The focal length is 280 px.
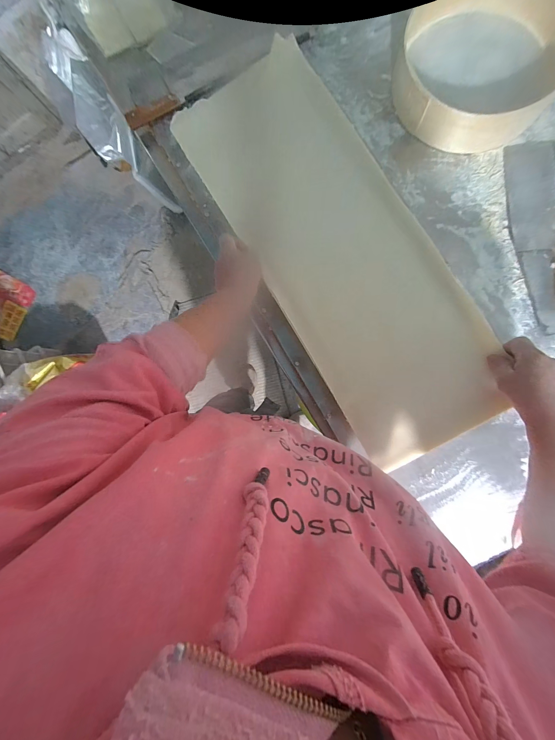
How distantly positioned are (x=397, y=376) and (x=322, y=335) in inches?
5.40

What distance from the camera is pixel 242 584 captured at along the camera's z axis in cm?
11.9

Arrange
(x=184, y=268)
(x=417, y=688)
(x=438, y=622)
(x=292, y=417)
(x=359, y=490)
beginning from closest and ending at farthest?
1. (x=417, y=688)
2. (x=438, y=622)
3. (x=359, y=490)
4. (x=292, y=417)
5. (x=184, y=268)

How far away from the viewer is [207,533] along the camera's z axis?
0.476 feet

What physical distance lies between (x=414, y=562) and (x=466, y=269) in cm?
55.4

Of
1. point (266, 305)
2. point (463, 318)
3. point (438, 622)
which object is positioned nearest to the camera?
point (438, 622)

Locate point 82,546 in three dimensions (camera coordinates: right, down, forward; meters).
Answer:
(-0.083, 0.075, 0.119)

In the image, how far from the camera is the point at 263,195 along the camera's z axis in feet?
1.620

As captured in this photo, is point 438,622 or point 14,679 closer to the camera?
point 14,679

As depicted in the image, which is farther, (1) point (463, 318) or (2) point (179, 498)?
(1) point (463, 318)

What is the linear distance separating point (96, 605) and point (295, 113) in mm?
649

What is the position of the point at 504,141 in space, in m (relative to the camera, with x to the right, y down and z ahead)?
(0.446, -0.449, 0.548)

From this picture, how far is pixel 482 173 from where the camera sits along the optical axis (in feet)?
1.825

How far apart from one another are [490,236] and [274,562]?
690 millimetres

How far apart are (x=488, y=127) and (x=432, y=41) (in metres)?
0.232

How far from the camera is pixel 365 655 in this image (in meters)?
0.121

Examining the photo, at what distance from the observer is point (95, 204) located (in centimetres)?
160.1

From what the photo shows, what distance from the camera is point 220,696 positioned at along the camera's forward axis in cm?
8.6

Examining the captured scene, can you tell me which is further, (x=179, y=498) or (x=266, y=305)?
(x=266, y=305)

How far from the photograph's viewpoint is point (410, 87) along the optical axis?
51.7cm

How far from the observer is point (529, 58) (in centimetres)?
55.1

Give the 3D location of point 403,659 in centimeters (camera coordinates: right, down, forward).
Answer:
(5.6, 12.8, 12.3)

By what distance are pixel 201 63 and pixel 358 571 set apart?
3.064ft
